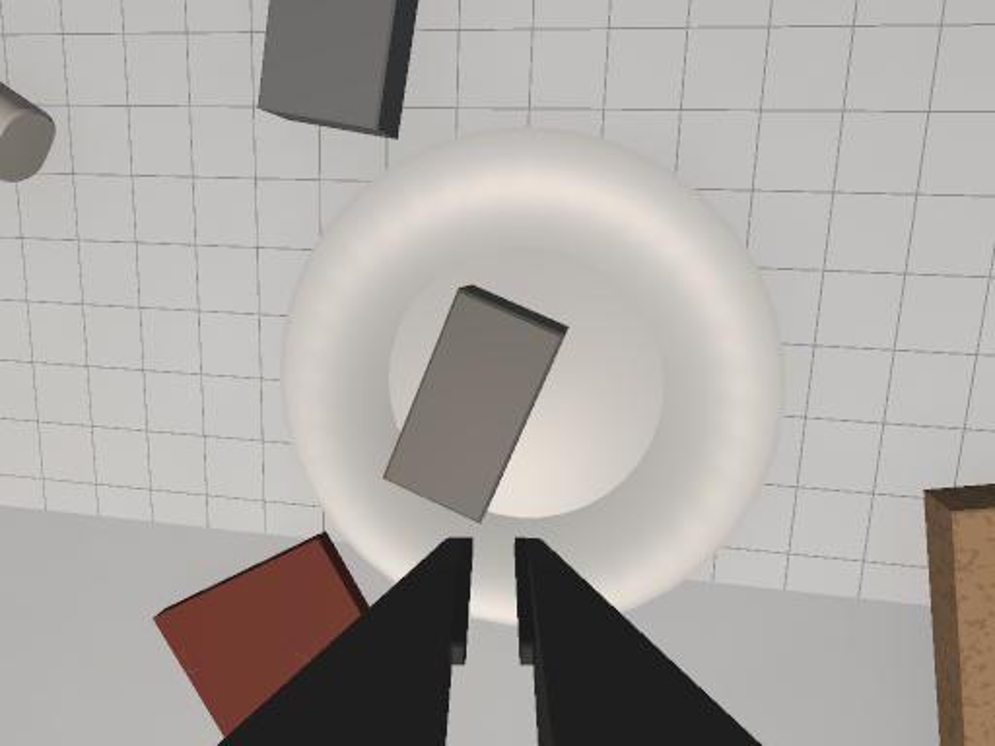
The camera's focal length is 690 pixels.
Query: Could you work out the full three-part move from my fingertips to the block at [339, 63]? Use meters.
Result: left 0.052, then up 0.110, then forward 0.127
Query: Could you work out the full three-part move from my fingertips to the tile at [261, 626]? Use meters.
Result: left 0.100, then down 0.111, then forward 0.135
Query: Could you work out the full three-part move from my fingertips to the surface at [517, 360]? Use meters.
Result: right 0.008, then up 0.013, then forward 0.103
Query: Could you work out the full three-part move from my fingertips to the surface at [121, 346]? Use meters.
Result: left 0.158, then up 0.005, then forward 0.162
